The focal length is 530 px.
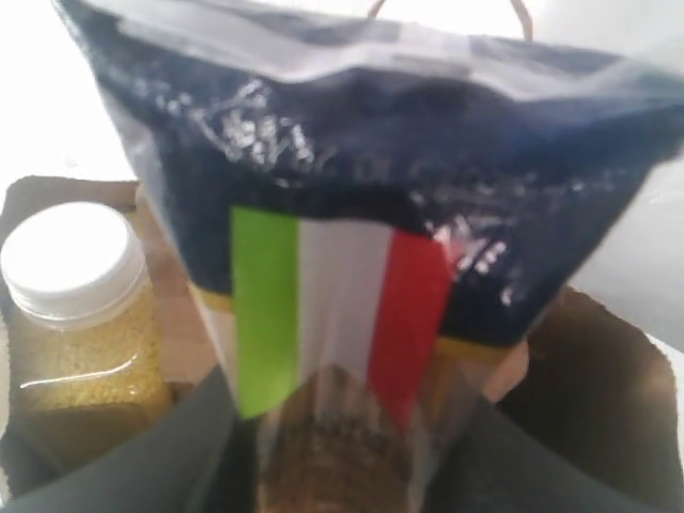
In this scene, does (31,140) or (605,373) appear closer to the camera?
(605,373)

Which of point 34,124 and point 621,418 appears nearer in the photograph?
point 621,418

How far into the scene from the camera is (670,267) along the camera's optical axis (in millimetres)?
619

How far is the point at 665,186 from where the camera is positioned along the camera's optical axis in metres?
0.566

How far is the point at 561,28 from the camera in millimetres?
521

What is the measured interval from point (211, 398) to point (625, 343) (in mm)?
201

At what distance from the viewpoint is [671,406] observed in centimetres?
21.2

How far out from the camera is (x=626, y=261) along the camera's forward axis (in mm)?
642

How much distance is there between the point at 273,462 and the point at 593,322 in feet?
0.655

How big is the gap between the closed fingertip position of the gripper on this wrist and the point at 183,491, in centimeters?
6.3

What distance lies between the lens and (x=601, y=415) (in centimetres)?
23.5

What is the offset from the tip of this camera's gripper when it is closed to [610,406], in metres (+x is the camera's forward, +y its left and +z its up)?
(0.111, -0.118, -0.044)

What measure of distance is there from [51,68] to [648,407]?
2.312ft

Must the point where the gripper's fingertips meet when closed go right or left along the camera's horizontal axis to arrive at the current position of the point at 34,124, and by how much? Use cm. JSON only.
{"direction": "left", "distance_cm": 33.9}

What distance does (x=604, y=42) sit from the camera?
1.661ft

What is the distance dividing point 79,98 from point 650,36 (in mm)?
610

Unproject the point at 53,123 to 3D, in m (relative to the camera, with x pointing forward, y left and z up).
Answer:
(0.593, 0.320, 0.123)

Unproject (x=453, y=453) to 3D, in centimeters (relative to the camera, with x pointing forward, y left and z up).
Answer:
(7.3, -1.5, -3.0)

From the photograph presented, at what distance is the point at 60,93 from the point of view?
62.8 centimetres

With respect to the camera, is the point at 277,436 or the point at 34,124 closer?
the point at 277,436

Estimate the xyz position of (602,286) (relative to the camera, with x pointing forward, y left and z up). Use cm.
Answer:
(67.8, -33.4, -6.8)

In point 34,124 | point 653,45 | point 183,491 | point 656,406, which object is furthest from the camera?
point 34,124

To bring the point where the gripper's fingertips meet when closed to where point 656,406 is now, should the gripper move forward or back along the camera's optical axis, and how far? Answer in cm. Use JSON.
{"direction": "forward", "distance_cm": 9.5}

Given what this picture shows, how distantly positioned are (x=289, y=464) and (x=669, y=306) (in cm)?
71.3

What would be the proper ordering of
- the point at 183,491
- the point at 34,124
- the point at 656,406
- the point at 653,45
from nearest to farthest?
the point at 183,491
the point at 656,406
the point at 653,45
the point at 34,124

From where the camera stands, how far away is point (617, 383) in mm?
229

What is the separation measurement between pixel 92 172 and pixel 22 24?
0.992 ft
